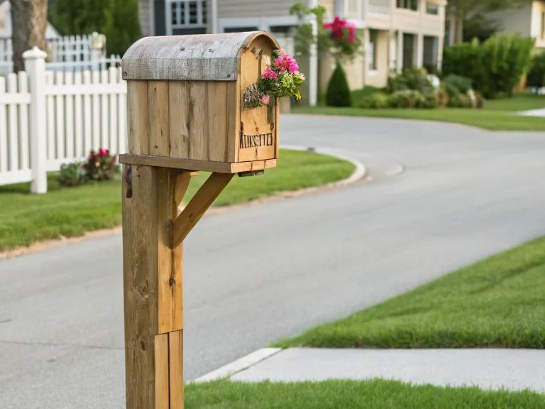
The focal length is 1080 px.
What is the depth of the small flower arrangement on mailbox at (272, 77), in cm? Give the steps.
Opposite edges: (243, 94), (301, 94)
Real size ~ 18.1 cm
Size in pixels = 301 - 243 = 58 px
Depth = focal length * real size / size in pixels = 1080 * 18.1 / 58 = 337.0 cm
